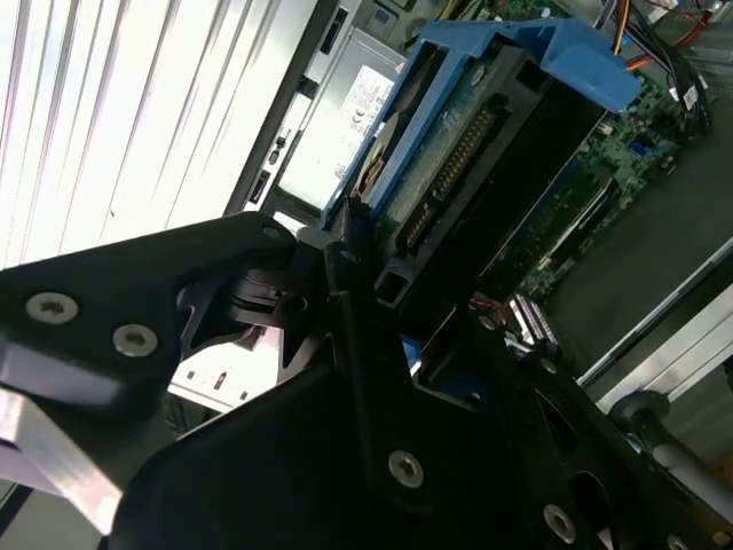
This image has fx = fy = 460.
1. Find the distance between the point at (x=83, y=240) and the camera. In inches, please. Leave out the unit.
21.0
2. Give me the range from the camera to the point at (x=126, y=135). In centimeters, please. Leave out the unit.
47.2
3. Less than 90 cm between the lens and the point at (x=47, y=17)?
yes
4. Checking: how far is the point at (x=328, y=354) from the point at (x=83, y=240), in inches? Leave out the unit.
21.8
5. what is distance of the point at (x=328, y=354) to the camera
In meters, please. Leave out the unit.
0.092
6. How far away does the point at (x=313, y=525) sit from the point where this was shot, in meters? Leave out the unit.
0.058
